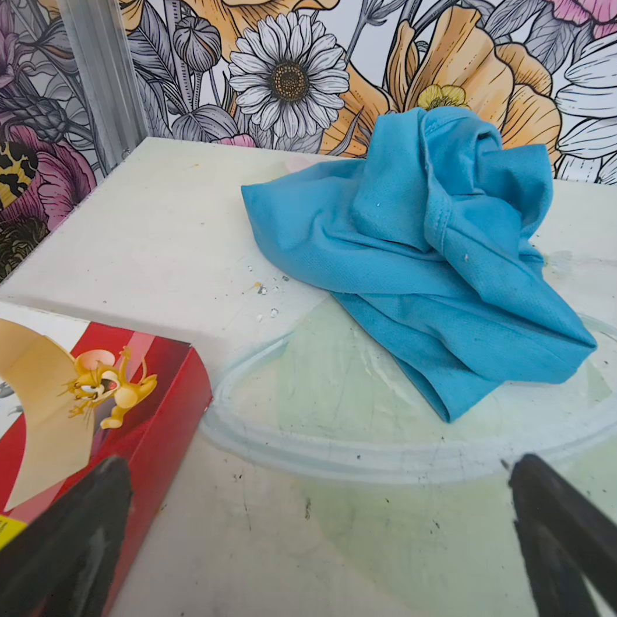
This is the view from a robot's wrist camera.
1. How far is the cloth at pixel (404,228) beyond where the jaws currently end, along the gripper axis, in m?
Roughly 0.171 m ahead of the tips.
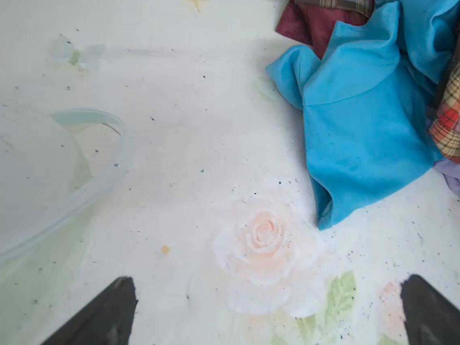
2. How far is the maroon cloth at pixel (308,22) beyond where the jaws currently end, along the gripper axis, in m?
Roughly 0.323 m ahead of the tips.
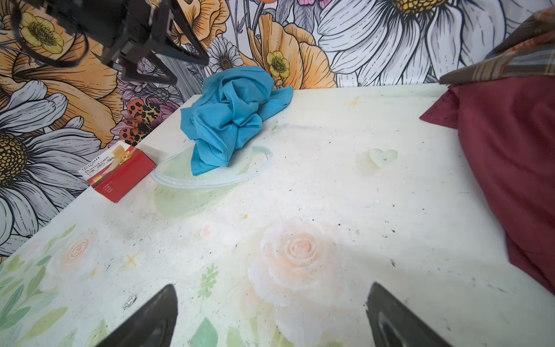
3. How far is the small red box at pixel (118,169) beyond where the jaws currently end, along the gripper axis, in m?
Roughly 0.286 m ahead of the tips.
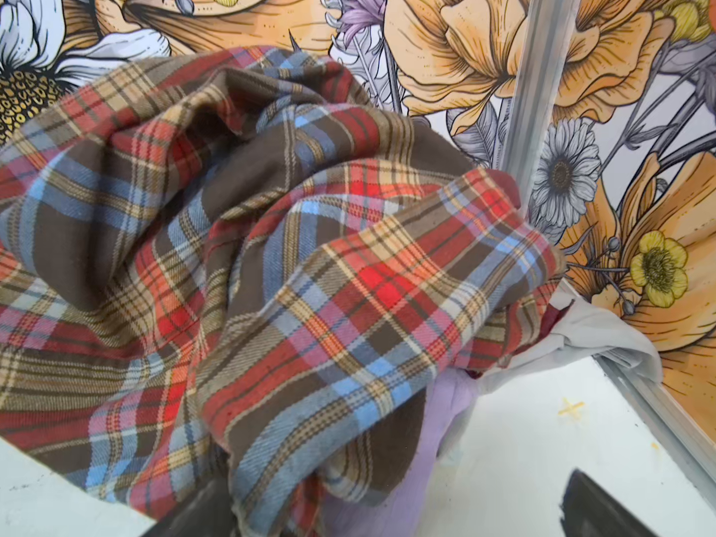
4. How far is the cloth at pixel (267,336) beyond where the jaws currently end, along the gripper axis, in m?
Roughly 0.038 m ahead of the tips.
